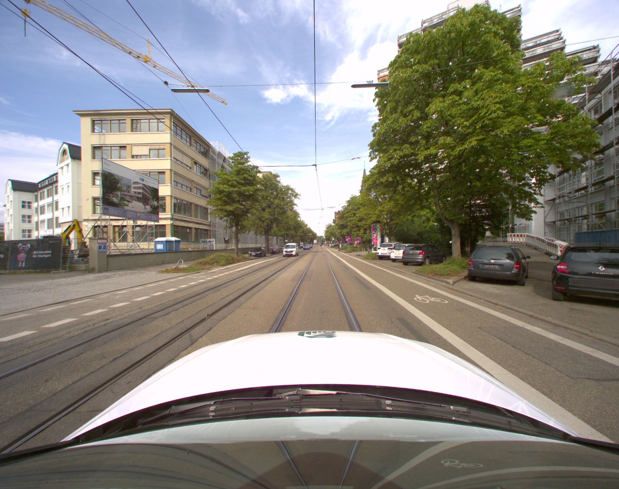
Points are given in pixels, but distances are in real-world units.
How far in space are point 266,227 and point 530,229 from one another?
101ft

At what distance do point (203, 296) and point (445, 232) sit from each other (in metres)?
20.5

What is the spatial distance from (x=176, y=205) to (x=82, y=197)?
1307 cm

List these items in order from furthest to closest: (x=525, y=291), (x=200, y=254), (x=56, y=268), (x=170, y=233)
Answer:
1. (x=170, y=233)
2. (x=200, y=254)
3. (x=56, y=268)
4. (x=525, y=291)

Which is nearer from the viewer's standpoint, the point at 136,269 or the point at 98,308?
the point at 98,308

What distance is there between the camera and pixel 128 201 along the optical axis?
16173mm

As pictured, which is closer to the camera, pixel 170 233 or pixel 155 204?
pixel 155 204

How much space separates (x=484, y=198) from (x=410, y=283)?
11483 millimetres

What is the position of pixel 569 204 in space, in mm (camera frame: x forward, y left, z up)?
(19244, -21223, 3168)

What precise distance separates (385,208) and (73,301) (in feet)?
74.7

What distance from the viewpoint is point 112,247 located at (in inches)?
567

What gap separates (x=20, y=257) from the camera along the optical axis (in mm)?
13665

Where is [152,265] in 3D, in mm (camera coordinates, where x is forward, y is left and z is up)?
(17577, 12274, -1643)

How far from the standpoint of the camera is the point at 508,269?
804 cm

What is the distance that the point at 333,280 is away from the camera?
9.75 metres

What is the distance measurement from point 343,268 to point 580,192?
79.5 feet

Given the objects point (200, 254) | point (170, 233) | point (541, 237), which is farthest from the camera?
point (170, 233)

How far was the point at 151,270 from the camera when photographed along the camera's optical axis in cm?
1475

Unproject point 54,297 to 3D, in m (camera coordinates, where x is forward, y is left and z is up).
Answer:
(7.82, 8.74, -1.80)

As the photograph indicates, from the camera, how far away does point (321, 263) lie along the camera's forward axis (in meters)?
17.8

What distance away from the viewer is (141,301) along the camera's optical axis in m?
6.54

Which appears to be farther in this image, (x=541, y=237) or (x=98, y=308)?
(x=541, y=237)

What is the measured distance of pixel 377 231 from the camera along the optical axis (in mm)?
29036
